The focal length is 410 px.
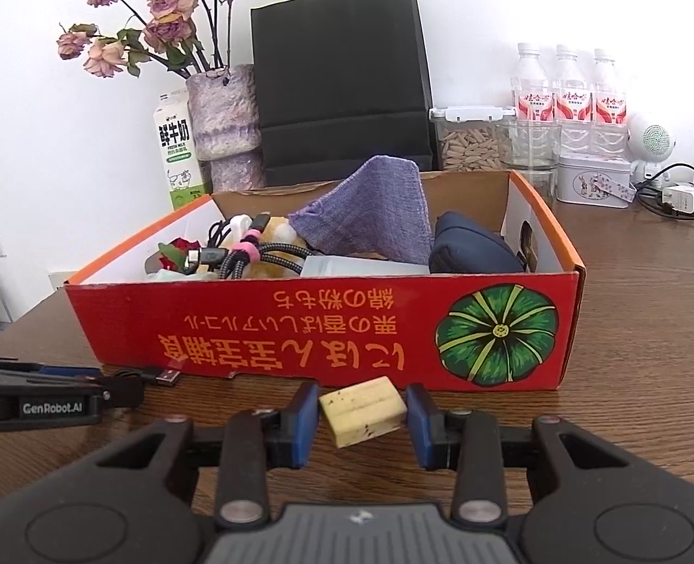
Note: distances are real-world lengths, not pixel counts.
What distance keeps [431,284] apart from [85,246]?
3.757 feet

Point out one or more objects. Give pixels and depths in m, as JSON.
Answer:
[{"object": "dark pouch", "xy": [471, 252], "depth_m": 0.214}, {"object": "pale wooden block", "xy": [362, 410], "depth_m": 0.131}]

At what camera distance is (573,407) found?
0.18 metres

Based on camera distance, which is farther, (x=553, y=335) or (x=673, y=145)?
(x=673, y=145)

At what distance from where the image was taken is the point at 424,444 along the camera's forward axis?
0.303 feet

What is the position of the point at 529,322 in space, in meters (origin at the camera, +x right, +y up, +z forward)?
(0.085, -0.019, 0.175)

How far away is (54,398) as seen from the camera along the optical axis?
13.9 cm

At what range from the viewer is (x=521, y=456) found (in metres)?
0.08

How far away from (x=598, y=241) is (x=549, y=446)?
37.3 cm

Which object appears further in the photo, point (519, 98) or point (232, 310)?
point (519, 98)

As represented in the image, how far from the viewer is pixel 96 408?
158 millimetres

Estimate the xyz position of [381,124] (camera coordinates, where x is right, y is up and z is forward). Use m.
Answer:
(0.046, 0.220, 0.535)

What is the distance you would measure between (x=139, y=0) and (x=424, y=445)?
971 mm

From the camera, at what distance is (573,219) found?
1.397ft

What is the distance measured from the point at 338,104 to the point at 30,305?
1.47 m

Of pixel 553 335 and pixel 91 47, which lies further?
pixel 91 47

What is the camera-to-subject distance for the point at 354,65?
51.0 cm

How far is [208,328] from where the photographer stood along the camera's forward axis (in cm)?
22.3
